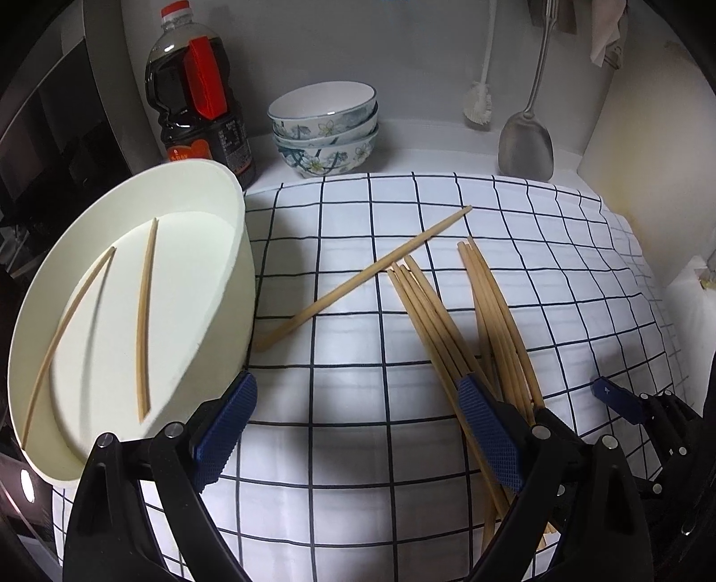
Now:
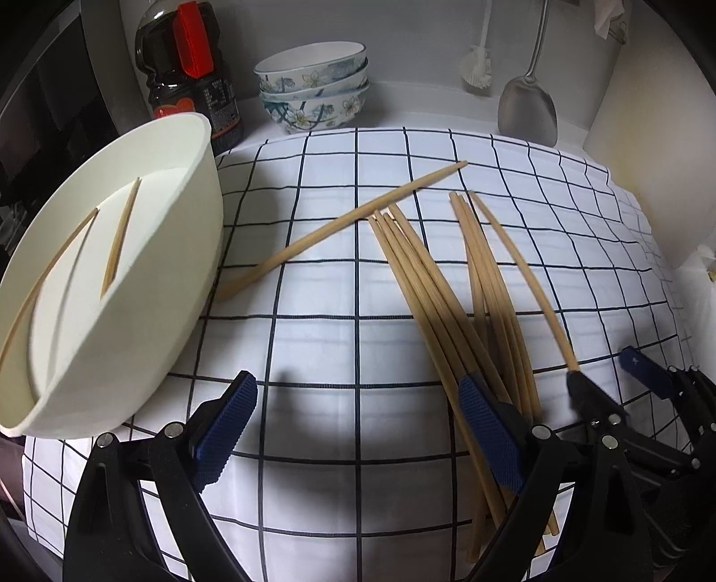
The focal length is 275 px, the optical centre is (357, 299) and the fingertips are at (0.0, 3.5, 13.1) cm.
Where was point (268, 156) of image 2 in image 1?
[286, 202]
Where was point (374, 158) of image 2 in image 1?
[388, 207]
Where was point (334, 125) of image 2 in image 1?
[347, 170]
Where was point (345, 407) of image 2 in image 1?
[378, 441]
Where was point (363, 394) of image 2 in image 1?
[392, 429]
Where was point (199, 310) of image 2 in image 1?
[242, 362]
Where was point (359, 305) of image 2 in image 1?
[385, 353]
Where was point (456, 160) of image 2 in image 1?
[461, 206]
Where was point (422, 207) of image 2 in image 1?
[433, 256]
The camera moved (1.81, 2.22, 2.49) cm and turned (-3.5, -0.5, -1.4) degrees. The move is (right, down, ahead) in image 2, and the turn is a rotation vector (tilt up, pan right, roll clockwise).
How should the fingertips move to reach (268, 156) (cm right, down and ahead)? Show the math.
Match in image 1: (286, 202)
Lens distortion: too large to triangulate
Estimated depth ≈ 22.4 cm
Right of the camera ≈ -8.4 cm
Down from the camera ≈ -13.5 cm
Offset = (right, down, depth) - fingertips = (-8.4, -13.5, 22.4) - (0.0, 3.5, 13.1) = (-8.4, -17.0, 9.3) cm
Would the fingertips close on that exact spot? no
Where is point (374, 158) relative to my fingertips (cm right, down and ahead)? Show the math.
Match in image 1: (388, 207)
Lens distortion: too large to triangulate
Estimated depth ≈ 22.0 cm
Right of the camera ≈ 1.5 cm
Down from the camera ≈ -12.4 cm
Offset = (right, down, depth) - fingertips = (1.5, -12.4, 22.0) - (0.0, 3.5, 13.1) = (1.5, -15.9, 8.9) cm
Would the fingertips close on that exact spot? no
